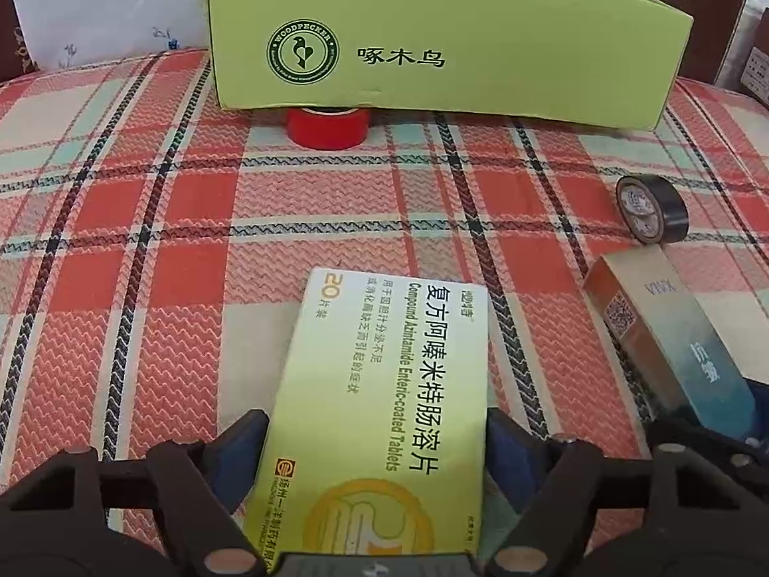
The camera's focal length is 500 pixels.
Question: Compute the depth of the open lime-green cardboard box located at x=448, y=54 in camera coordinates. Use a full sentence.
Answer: Looking through the camera, the open lime-green cardboard box located at x=448, y=54 is about 234 mm away.

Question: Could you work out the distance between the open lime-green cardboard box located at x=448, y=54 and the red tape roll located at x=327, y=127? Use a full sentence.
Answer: As the crow flies, the open lime-green cardboard box located at x=448, y=54 to the red tape roll is 75 mm.

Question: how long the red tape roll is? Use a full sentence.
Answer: The estimate for the length of the red tape roll is 45 mm.

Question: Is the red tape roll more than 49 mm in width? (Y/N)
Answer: N

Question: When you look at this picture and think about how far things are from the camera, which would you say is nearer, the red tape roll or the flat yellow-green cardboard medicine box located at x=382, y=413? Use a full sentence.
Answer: In this photo, of the red tape roll and the flat yellow-green cardboard medicine box located at x=382, y=413, the one closer to the camera is the flat yellow-green cardboard medicine box.

